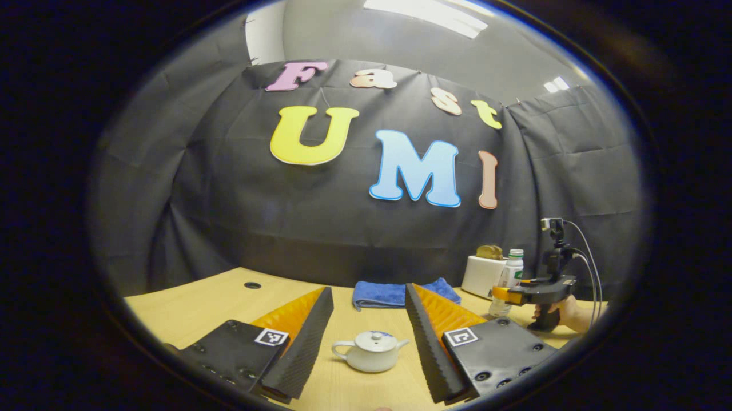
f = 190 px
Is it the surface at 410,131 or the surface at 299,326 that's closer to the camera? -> The closer one is the surface at 299,326.
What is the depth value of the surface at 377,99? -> Somewhere near 75.2 centimeters.
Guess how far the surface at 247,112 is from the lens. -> It's roughly 64.3 centimeters from the lens.
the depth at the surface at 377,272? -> 64.4 centimeters, roughly.
